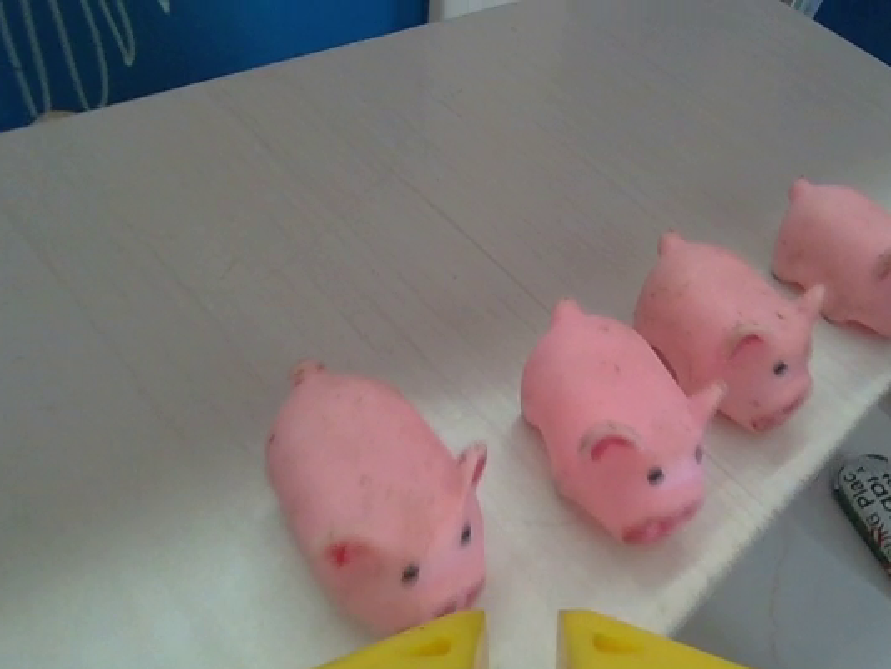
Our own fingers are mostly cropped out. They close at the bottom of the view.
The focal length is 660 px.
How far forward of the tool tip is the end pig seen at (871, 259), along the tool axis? Approximately 9.8 centimetres.
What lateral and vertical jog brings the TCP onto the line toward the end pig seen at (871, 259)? About 9.0 centimetres right and 3.2 centimetres up.
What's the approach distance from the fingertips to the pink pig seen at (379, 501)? 1.6 centimetres along the approach axis.
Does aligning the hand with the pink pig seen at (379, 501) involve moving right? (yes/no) no
